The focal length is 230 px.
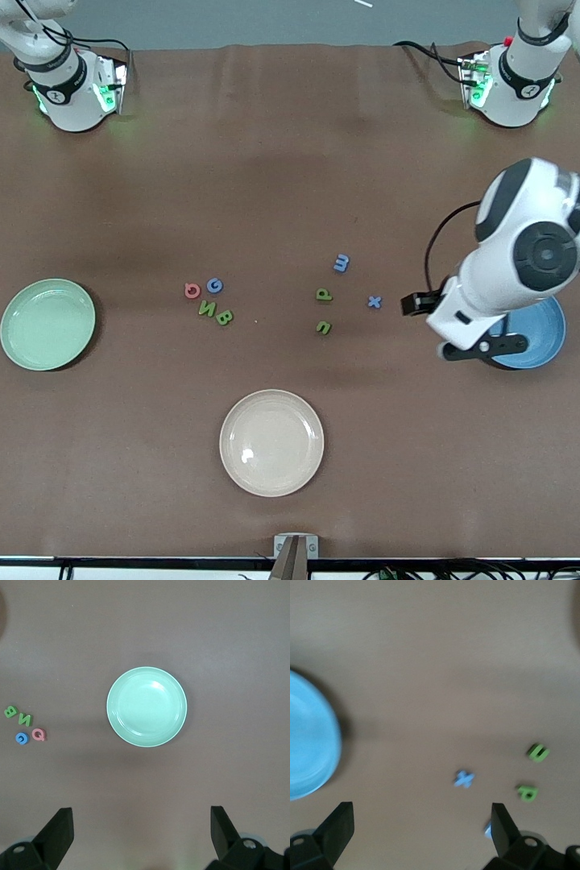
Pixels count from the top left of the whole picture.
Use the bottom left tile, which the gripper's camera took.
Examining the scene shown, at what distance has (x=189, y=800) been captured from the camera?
0.629m

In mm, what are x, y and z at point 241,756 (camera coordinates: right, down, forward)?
(252, 81, 594)

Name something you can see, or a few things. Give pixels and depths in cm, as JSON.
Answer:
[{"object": "green plate", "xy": [147, 706], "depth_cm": 59.7}]

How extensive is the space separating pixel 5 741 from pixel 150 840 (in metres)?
0.487

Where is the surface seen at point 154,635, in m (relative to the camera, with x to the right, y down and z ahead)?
(0.025, -0.219, 0.570)

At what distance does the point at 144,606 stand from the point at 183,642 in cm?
12.8

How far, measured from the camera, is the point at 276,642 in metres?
0.541

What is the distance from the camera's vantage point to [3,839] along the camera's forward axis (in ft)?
2.331

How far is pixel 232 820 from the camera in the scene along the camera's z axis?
0.625 m

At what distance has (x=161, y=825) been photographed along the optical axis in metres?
0.650

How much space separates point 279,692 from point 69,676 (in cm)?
52.9

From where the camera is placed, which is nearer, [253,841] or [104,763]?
[253,841]

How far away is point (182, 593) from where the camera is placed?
54.8 cm

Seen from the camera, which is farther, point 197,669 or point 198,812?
point 198,812

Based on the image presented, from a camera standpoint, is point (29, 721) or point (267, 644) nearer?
point (267, 644)

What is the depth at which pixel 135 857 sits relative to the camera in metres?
0.675

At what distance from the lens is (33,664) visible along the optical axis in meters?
0.613

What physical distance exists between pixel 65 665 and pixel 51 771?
11.39 inches
